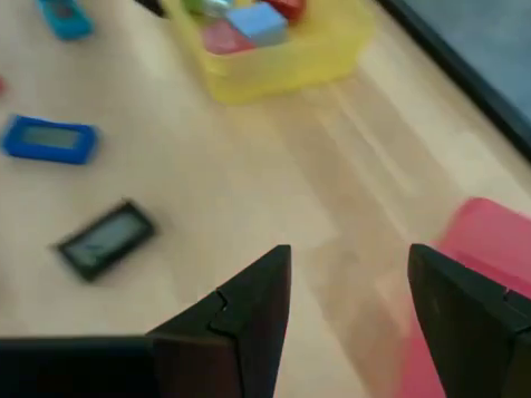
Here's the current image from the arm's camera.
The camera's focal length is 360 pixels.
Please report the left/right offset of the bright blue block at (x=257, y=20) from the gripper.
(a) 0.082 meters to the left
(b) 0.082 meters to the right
a
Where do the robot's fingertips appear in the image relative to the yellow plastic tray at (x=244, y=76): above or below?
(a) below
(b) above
a
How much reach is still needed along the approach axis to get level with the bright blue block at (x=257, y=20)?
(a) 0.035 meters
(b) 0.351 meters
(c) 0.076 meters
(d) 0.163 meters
b
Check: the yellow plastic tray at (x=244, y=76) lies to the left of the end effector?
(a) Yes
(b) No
a
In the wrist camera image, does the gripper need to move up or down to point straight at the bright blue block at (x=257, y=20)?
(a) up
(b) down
a
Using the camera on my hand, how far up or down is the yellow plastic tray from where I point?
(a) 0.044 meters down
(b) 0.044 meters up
b
